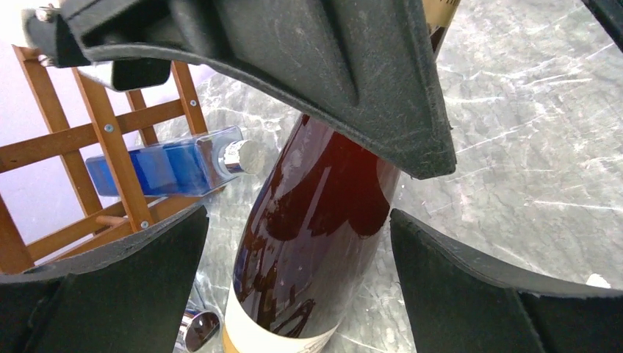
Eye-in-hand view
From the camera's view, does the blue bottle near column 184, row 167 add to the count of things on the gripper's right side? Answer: No.
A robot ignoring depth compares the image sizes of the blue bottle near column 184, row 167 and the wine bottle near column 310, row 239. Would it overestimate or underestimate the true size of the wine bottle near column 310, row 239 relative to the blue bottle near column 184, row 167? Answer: Overestimate.
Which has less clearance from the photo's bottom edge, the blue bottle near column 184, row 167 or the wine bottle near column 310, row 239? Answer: The wine bottle.
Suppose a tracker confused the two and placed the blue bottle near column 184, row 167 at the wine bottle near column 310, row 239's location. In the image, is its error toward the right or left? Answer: Right.
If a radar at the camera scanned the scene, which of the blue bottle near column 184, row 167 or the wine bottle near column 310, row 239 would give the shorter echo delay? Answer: The wine bottle.
